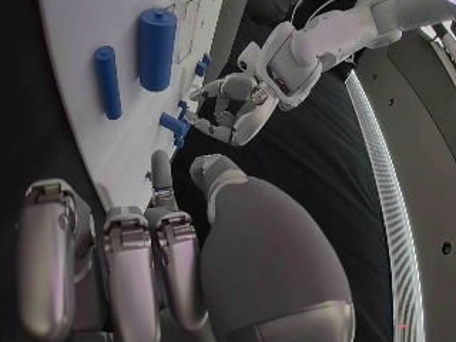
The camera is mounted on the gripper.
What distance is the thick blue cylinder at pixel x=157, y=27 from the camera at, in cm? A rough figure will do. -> About 13 centimeters.
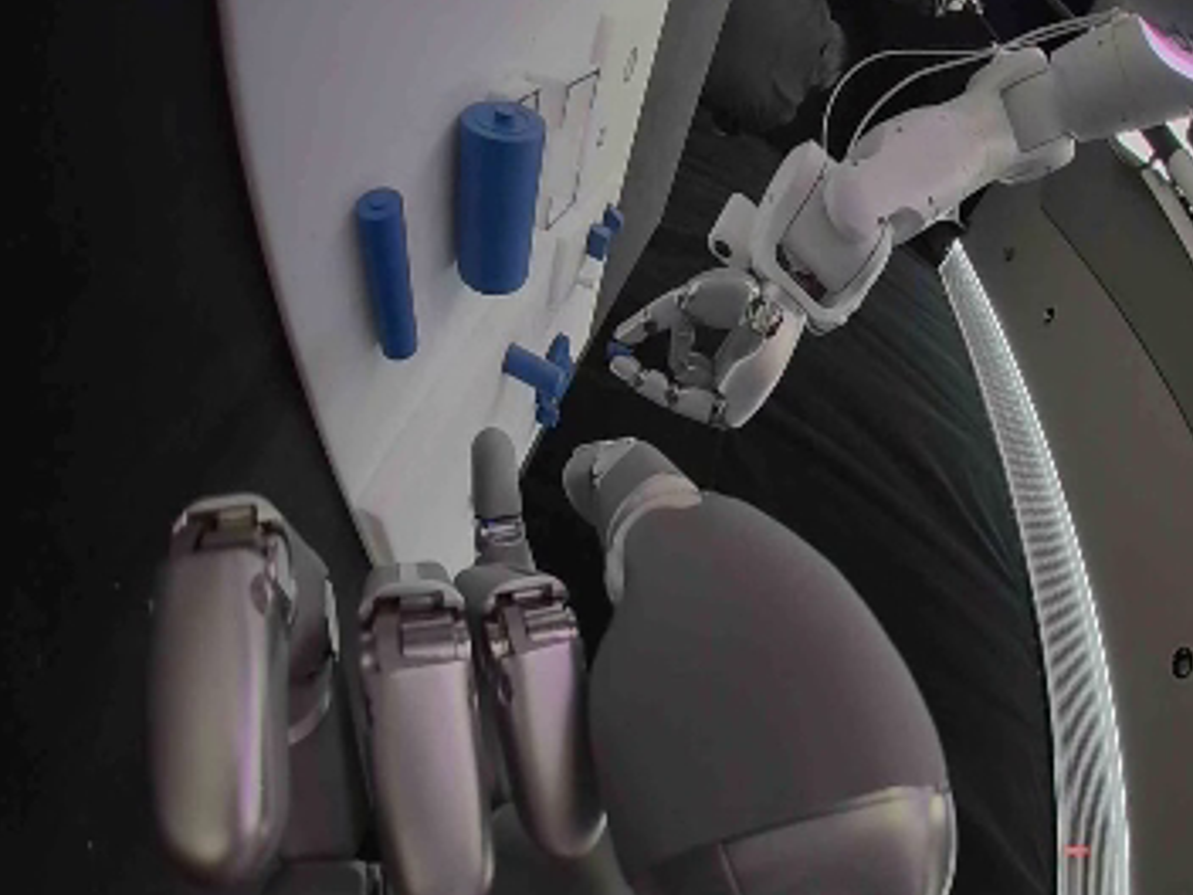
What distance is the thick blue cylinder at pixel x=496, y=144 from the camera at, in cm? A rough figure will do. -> About 14 centimeters.
